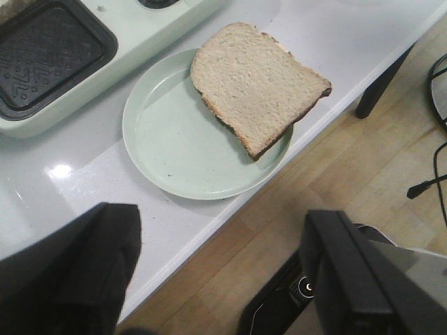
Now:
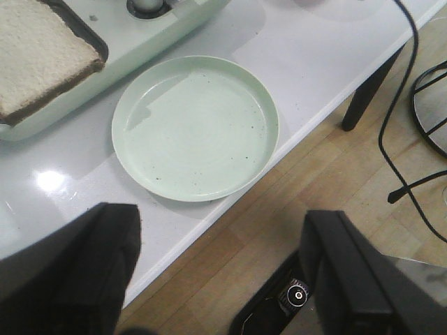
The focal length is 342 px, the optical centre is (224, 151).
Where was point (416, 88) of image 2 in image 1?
[434, 73]
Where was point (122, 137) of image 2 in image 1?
[133, 132]
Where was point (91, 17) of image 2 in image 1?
[99, 7]
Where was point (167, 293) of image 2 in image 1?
[179, 281]
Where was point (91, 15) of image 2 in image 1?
[100, 5]
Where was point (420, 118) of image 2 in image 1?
[438, 104]
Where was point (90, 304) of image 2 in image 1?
on the gripper
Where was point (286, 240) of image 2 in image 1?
[297, 230]
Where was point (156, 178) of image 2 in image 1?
[168, 175]
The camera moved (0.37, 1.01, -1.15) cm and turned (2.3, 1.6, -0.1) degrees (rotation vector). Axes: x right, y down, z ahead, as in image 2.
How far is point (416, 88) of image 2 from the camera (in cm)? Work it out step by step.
Same point in image 1: (434, 73)
Lens distortion: small
With the camera's turn undone = (434, 73) rotated by (-2.3, -1.6, 0.1) degrees = (420, 89)
Parallax in x = 420 - 416 = 4 px, too small to triangulate
Estimated depth ≈ 135.1 cm
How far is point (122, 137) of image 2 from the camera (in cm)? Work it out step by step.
Same point in image 1: (133, 132)
Lens distortion: small
With the camera's turn undone = (133, 132) rotated by (-2.3, -1.6, 0.1) degrees = (123, 145)
Parallax in y = 145 - 137 = 8 px, too small to triangulate
Estimated depth ≈ 38.2 cm
